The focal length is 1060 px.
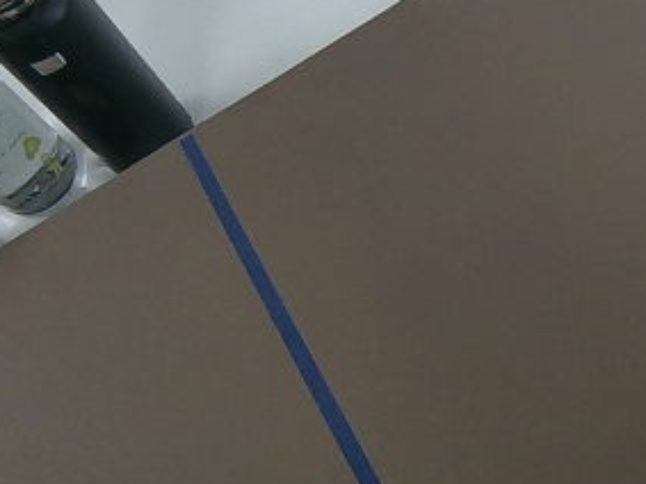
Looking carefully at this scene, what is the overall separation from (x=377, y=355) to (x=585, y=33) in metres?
0.234

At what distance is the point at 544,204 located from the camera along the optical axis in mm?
594

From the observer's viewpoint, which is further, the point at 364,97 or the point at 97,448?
the point at 364,97

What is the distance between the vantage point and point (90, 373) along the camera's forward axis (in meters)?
0.645

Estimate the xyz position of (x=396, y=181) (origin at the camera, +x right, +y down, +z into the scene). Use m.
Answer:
(0.044, -0.036, 0.633)

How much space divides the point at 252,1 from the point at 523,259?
38.6cm

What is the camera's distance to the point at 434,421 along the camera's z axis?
0.561 meters

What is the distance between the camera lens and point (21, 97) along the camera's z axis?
0.856 metres

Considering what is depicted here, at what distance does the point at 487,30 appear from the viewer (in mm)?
657

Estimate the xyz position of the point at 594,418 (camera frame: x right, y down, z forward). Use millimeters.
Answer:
(139, 91, 532)

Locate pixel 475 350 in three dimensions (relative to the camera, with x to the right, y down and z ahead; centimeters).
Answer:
(8.3, 5.9, 57.0)

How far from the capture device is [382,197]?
0.631 meters

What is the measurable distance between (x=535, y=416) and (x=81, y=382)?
10.60 inches

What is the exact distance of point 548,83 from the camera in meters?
0.627

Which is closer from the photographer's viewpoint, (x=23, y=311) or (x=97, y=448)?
(x=97, y=448)

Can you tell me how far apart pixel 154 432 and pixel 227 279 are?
0.097m

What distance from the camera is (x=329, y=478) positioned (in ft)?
1.861

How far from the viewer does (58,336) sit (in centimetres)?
66.3

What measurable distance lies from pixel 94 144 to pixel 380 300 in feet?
0.877

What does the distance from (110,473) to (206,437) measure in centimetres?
5.8
